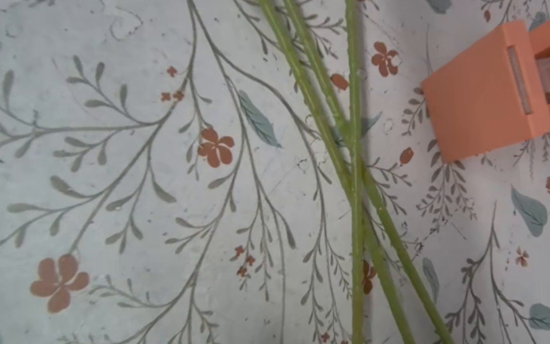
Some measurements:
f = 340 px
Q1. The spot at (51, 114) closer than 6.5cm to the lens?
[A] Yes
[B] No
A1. [B] No

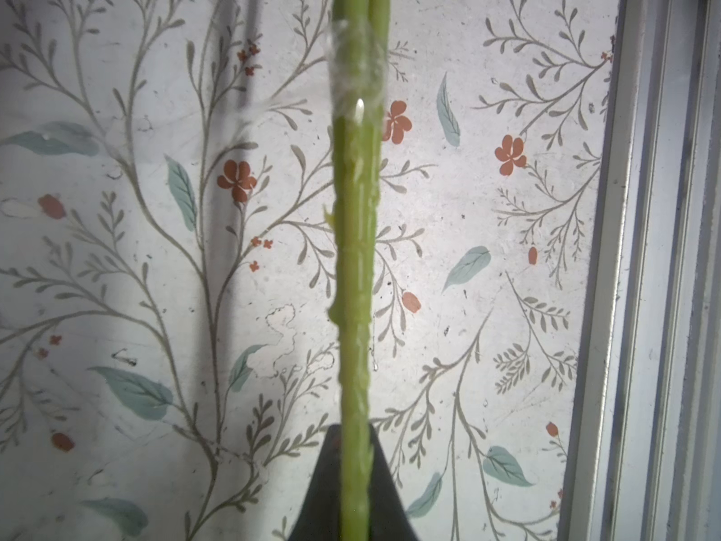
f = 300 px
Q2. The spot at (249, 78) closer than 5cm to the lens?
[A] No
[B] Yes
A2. [A] No

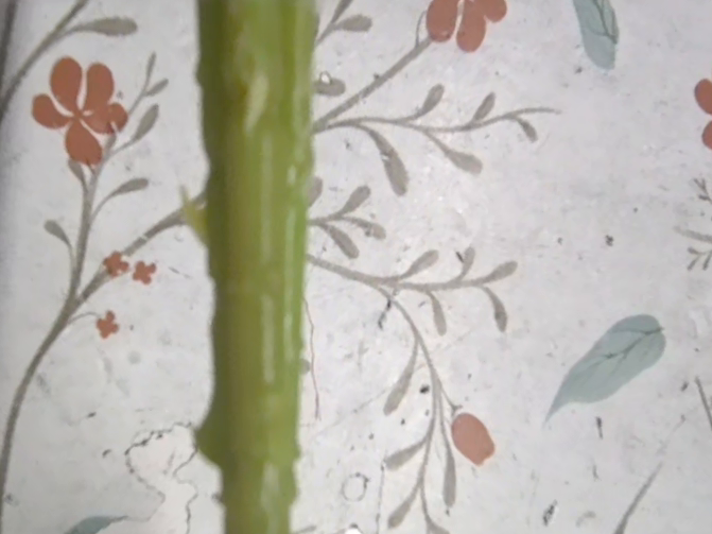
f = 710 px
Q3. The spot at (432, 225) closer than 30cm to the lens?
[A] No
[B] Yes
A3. [B] Yes

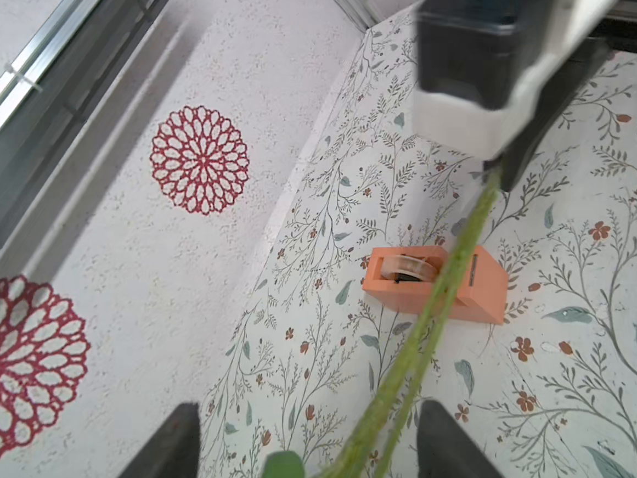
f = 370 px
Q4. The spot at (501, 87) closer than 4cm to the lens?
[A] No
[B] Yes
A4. [A] No

